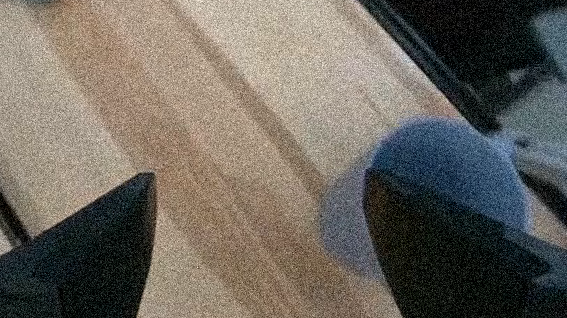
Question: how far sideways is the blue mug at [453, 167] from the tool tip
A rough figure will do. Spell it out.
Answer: Right one hundred thirty millimetres

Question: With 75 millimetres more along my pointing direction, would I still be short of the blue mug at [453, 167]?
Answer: Yes

